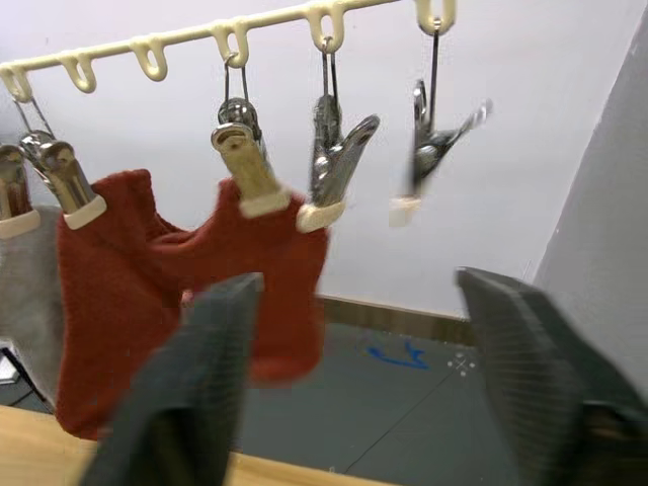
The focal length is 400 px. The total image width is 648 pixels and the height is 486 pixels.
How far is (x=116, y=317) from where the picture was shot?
10.06 inches

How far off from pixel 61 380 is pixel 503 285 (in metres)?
0.281

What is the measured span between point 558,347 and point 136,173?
0.797 ft

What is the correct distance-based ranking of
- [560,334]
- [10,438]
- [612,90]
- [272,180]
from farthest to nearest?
[612,90], [10,438], [272,180], [560,334]

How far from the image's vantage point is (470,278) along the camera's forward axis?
0.099 metres

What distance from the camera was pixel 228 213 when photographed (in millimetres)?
220

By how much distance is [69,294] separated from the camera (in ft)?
0.782

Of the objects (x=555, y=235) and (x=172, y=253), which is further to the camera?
(x=555, y=235)

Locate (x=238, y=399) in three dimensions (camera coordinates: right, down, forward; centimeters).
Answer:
(-1.7, 3.2, 7.8)

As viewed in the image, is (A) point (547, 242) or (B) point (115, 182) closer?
(B) point (115, 182)

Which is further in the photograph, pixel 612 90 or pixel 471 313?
pixel 612 90

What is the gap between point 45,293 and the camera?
252 mm

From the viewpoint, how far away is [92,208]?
0.228 metres

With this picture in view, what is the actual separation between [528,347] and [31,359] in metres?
0.302

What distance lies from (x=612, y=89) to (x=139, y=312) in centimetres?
84.0

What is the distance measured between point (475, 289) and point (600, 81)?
0.841 metres

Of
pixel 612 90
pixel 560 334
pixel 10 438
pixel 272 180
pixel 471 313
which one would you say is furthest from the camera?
pixel 612 90

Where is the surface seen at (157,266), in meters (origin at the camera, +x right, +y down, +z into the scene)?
(-0.109, 0.018, 0.257)

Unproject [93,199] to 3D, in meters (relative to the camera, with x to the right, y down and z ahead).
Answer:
(-0.135, -0.023, 0.229)

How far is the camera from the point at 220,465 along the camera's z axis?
7.1 centimetres

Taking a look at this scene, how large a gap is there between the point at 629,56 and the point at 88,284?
2.826 feet

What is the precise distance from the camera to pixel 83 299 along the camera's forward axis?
0.243 metres

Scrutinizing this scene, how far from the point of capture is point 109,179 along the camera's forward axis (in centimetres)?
23.6
